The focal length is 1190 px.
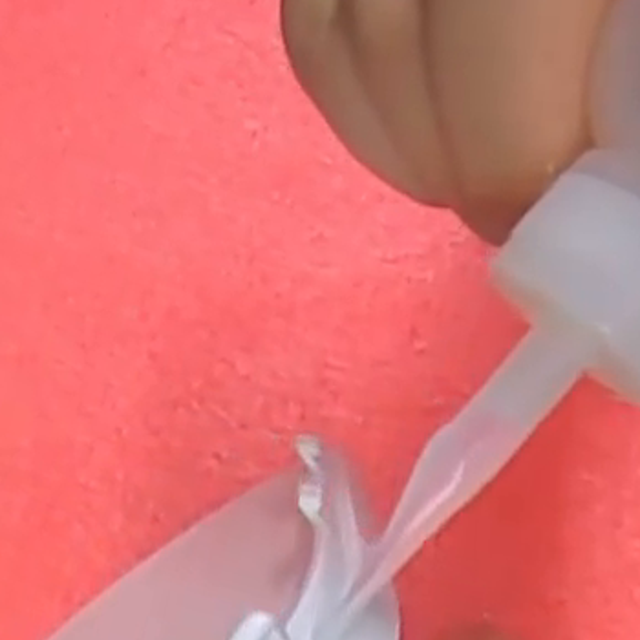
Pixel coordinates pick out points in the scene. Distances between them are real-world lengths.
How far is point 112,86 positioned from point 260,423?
4.17 inches

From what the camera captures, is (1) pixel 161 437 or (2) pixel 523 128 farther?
(1) pixel 161 437

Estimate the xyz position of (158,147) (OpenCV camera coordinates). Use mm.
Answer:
(-44, -47, 321)

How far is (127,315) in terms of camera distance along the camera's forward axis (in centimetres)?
29.9

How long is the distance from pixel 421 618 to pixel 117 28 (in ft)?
0.59

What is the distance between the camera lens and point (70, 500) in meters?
0.28

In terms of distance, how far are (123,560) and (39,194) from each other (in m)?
0.10

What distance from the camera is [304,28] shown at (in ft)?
0.48

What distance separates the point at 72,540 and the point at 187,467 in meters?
0.03

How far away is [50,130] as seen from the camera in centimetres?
32.0

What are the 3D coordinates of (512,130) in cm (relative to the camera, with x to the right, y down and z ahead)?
(1.9, -1.8, 11.7)

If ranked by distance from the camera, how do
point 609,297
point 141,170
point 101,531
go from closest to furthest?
point 609,297
point 101,531
point 141,170

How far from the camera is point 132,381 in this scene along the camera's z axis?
0.960ft

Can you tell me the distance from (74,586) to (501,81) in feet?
0.62

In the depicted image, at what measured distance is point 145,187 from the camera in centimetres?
31.6

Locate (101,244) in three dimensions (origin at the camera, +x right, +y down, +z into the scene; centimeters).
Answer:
(-5.7, -1.9, 30.6)

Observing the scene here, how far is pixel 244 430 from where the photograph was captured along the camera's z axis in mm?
290

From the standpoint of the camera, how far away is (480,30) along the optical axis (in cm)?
11.3

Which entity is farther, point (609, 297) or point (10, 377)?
point (10, 377)

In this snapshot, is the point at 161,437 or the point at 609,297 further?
the point at 161,437

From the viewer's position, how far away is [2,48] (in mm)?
328

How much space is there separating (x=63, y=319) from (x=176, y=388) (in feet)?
0.11

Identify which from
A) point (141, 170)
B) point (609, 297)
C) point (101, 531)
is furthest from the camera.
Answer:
point (141, 170)
